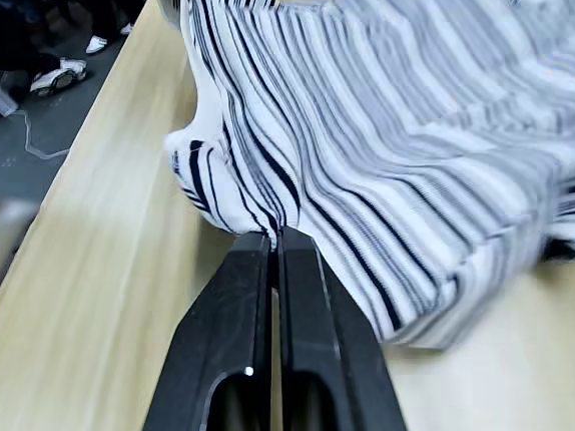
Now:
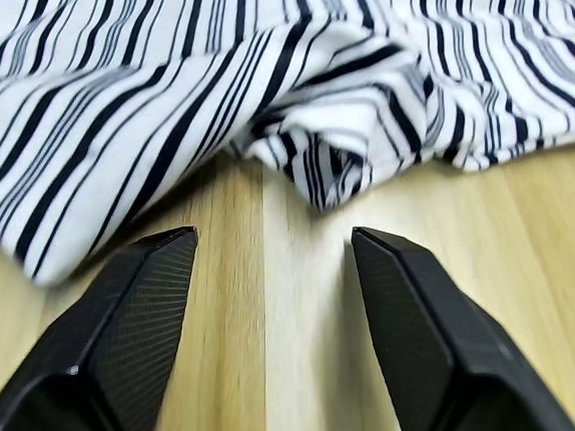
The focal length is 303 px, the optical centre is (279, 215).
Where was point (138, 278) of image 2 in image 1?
on the gripper
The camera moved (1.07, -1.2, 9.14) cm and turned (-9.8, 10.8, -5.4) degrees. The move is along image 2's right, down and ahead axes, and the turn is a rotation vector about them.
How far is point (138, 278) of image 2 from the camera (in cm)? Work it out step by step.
Match in image 1: it moves with the camera, so can't triangulate
Estimated depth ≈ 6.4 cm
